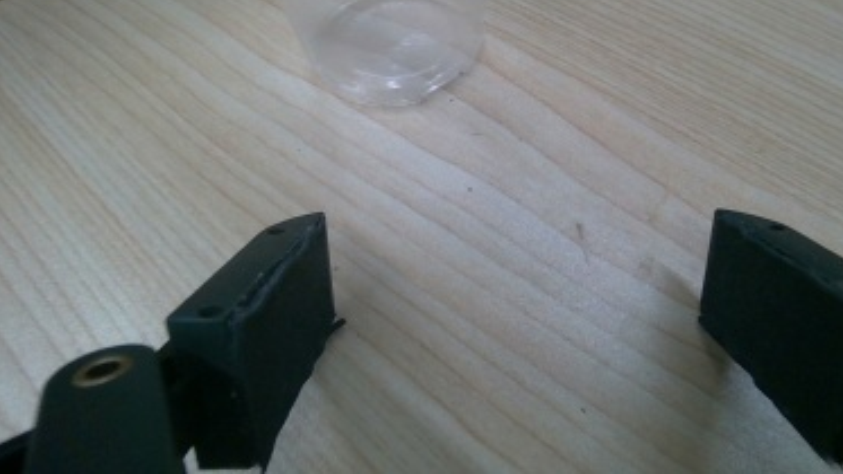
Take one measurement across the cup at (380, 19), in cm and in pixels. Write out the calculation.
Physical span ≈ 5.0 cm
Edges: (290, 19), (482, 19)
Apparent span = 482 − 290 = 192 px
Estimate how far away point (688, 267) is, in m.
0.108
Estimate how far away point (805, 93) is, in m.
0.133
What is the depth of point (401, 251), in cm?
11.0
